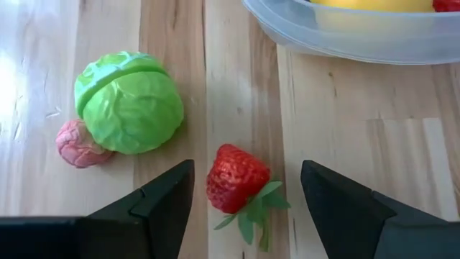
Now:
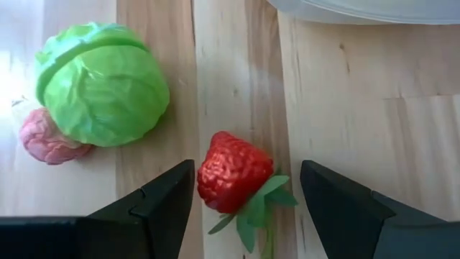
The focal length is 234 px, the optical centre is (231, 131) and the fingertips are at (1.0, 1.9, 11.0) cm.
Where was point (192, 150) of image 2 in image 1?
[201, 158]
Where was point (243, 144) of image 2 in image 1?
[245, 155]
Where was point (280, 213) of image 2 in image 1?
[275, 214]
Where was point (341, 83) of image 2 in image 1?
[330, 105]
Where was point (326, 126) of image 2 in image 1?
[316, 141]
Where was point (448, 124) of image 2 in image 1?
[419, 142]
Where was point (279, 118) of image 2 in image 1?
[276, 132]
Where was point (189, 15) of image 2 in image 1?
[201, 44]
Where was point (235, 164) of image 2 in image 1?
[238, 171]
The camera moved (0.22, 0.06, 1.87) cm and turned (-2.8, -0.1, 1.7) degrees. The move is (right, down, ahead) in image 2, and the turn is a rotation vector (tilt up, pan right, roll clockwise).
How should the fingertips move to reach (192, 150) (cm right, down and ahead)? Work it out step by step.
In image 1: (201, 158)
Lens distortion: small
Corrected for the turn = (201, 158) rotated by (2.8, 0.1, -1.7) degrees = (202, 147)
Shift in x = 202 - 192 = 10 px
Pixels from centre = 202 - 231 = -29 px
Depth = (focal length · move right - pixels from centre · move ahead) / shift = (234 · 0.22 - (-29) · 1.87) / 10 = (51.48 - (-54.23)) / 10 = 105.71 / 10 = 10.6 cm
Right of the camera = (x - centre x) · depth / focal length = (192 - 231) · 10.6 / 234 = -1.8 cm
Down from the camera = (y - centre y) · depth / focal length = (150 - 131) · 10.6 / 234 = 0.9 cm
From the fingertips = (right, down, depth) - fingertips = (-1.8, 0.9, 10.6) - (1.0, 1.9, 11.0) = (-2.8, -1.0, -0.4) cm
Between the fingers? maybe
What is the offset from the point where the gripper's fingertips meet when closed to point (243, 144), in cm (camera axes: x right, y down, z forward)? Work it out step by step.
In image 1: (245, 155)
Lens distortion: small
Corrected for the turn = (245, 155) rotated by (2.8, 0.1, -1.7) degrees = (246, 143)
Shift in x = 246 - 243 = 3 px, too small to triangulate
Depth by eye ≈ 9.1 cm
Right of the camera = (x - centre x) · depth / focal length = (243 - 231) · 9.1 / 234 = 0.5 cm
Down from the camera = (y - centre y) · depth / focal length = (144 - 131) · 9.1 / 234 = 0.5 cm
From the fingertips = (right, down, depth) - fingertips = (0.5, 0.5, 9.1) - (1.0, 1.9, 11.0) = (-0.5, -1.4, -1.9) cm
Between the fingers? no
